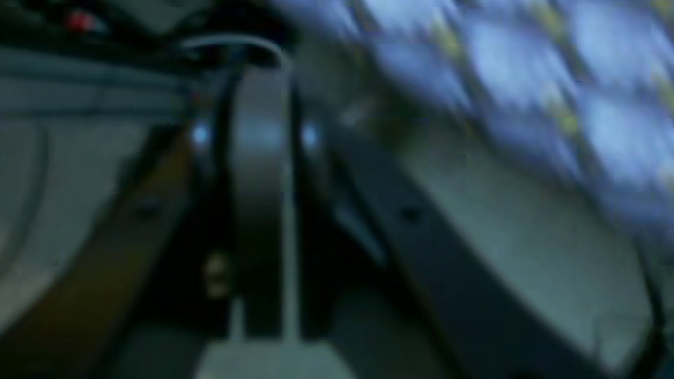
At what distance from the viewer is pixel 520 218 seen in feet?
2.479

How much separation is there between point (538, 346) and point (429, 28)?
0.438 ft

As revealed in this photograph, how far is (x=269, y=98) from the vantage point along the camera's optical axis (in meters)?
0.101

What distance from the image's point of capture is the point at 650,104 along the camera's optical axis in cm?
18.1

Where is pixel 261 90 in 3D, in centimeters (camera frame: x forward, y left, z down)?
(10.3, 1.3, -1.6)

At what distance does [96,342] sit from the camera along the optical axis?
0.060m

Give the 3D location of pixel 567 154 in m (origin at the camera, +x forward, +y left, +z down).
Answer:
(0.184, -0.064, -0.010)

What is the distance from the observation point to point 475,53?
0.182 m

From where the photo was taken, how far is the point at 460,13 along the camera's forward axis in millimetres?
182

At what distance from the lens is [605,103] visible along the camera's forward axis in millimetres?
181

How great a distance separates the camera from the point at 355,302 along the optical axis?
0.291 ft

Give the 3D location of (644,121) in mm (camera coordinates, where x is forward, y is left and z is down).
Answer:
(181, -83, -19)

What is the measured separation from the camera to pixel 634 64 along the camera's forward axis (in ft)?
0.589
